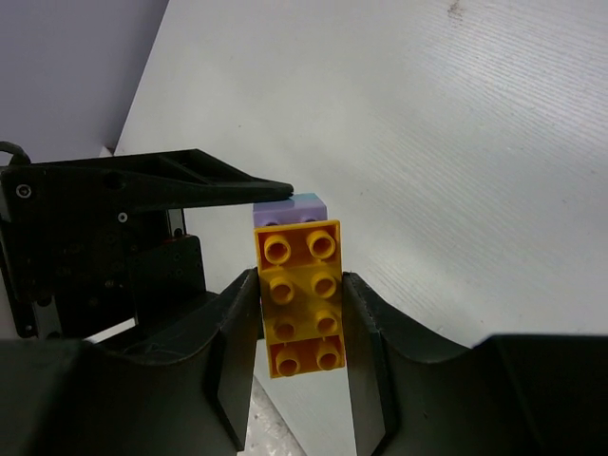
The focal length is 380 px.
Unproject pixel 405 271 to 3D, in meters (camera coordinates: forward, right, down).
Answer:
(0.342, 0.095, 0.041)

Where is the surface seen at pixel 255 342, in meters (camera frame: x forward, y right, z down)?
(0.127, -0.016, 0.039)

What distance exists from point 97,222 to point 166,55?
1.731 feet

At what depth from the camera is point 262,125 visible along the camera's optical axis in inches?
18.33

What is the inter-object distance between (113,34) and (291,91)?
41.1 cm

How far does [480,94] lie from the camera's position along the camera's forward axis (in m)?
0.30

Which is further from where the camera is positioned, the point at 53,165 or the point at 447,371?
the point at 53,165

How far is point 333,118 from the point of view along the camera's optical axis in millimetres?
397

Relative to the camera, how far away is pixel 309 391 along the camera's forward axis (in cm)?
40.6

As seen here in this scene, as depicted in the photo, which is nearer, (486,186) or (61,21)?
(486,186)

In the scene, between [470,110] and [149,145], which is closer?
[470,110]

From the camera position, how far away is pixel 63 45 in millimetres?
606

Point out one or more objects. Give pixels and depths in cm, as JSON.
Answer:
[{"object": "lavender brick", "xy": [286, 203], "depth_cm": 16.6}, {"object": "orange arched brick", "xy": [299, 295], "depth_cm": 14.4}]

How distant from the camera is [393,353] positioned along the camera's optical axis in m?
0.07

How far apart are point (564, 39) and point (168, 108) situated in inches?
20.88

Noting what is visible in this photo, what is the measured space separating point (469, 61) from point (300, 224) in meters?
0.26

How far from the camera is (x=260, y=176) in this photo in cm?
46.4

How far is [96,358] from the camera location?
0.129 feet
